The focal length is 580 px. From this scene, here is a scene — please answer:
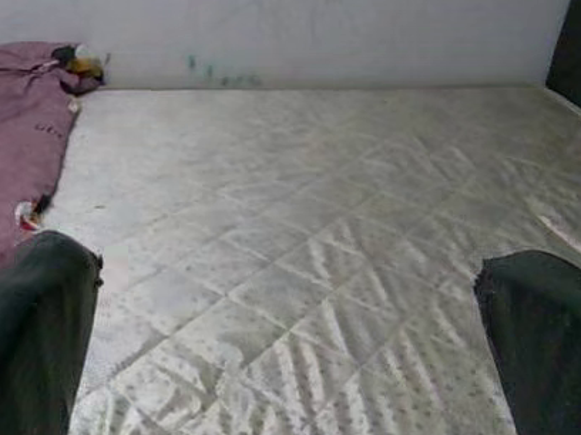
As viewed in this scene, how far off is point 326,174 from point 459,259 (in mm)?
284

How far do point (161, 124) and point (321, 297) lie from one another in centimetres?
57.3

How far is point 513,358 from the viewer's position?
9.5 cm

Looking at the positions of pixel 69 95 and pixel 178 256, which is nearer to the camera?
pixel 178 256

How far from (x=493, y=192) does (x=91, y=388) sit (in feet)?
2.356

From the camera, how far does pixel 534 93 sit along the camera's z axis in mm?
1401

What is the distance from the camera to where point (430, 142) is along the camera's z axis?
1.145 metres

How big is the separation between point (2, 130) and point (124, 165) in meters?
0.243

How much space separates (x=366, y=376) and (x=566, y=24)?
109.2 centimetres

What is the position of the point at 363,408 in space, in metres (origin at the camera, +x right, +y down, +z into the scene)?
(0.073, 0.194, 0.588)

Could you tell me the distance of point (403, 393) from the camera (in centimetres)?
61.1

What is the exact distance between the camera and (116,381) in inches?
23.20

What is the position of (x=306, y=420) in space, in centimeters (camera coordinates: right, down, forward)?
(1.5, 20.1, 56.9)

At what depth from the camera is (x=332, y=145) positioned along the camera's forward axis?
3.626 feet

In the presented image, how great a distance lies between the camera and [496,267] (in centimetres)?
10.0

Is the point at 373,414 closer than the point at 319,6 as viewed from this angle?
Yes

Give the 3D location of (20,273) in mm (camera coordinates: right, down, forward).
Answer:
(-36, 8, 75)

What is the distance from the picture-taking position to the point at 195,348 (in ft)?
2.095

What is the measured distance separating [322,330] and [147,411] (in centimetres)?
22.4

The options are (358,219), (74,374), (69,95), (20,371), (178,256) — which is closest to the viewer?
(20,371)

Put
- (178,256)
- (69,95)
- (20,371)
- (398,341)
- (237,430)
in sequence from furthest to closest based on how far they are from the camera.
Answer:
(69,95), (178,256), (398,341), (237,430), (20,371)

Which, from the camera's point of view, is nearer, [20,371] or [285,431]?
[20,371]

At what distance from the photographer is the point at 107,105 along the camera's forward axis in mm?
1198
